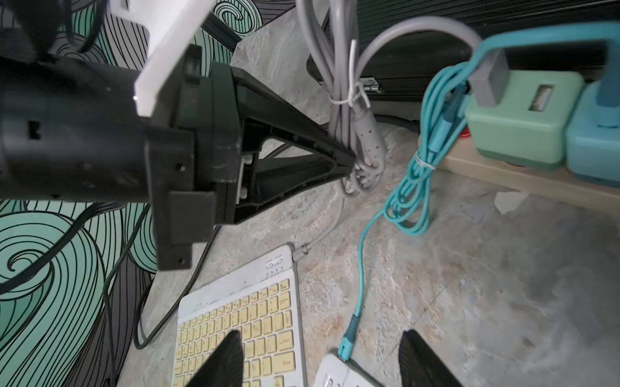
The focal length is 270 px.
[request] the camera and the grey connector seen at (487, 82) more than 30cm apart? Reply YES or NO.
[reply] NO.
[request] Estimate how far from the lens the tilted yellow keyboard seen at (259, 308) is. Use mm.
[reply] ~293mm.
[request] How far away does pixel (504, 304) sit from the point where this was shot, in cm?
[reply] ~15.9cm.
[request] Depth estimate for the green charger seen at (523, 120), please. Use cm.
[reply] ~11.3cm.
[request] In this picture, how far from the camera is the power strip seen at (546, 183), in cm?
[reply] ~14.4cm.
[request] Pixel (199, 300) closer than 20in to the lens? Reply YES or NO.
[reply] YES.
